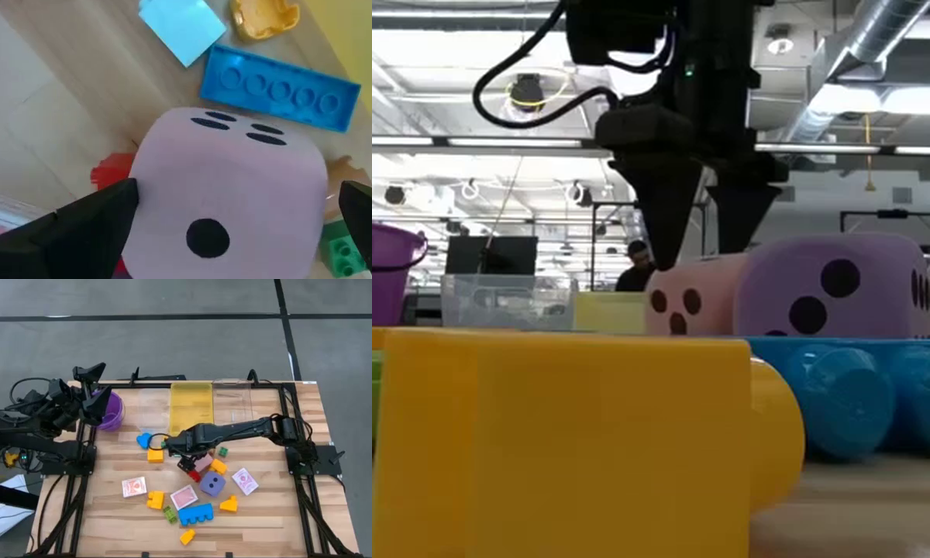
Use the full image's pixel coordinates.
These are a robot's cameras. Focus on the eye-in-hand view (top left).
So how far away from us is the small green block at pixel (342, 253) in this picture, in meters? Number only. 0.174
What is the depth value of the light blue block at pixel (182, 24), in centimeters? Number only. 14.8
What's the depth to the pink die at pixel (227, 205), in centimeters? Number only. 10.3
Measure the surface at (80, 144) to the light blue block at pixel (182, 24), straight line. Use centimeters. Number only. 9.5
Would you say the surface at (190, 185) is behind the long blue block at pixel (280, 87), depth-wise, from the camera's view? No.
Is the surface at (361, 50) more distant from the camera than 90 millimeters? Yes.
